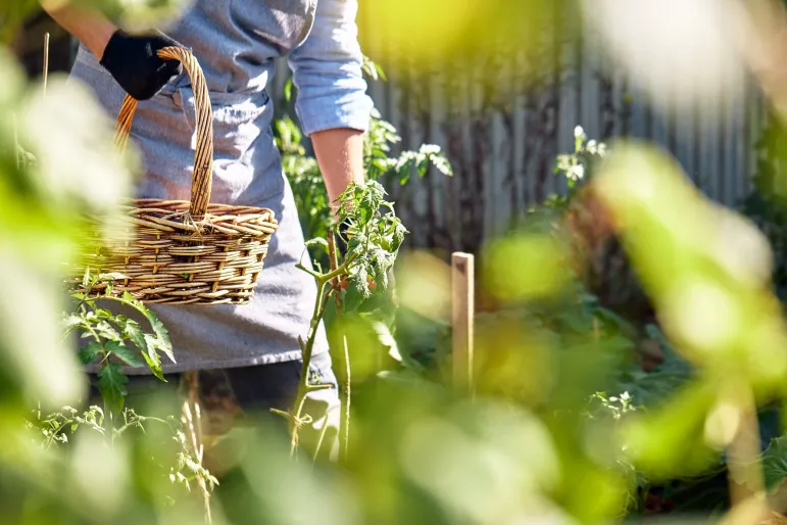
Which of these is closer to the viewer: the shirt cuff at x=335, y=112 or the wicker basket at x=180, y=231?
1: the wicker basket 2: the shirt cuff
1

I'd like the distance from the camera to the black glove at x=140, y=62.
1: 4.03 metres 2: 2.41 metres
2

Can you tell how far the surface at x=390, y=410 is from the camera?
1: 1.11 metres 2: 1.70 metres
1

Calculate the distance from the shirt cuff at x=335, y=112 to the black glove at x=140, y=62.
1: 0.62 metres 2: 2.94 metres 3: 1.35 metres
1

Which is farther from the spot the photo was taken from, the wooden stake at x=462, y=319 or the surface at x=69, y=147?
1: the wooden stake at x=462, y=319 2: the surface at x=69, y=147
1

